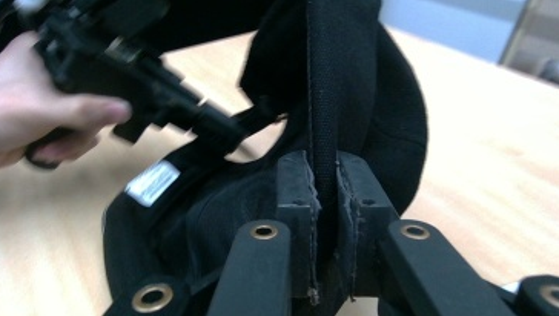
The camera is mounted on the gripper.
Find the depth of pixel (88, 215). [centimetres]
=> 25.0 centimetres
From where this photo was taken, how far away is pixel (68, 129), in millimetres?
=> 214 millimetres
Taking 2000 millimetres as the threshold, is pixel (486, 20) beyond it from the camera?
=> nope
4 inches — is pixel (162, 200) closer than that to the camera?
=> nope
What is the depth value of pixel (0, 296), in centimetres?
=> 20.1 centimetres
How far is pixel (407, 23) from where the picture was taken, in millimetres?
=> 1374 millimetres
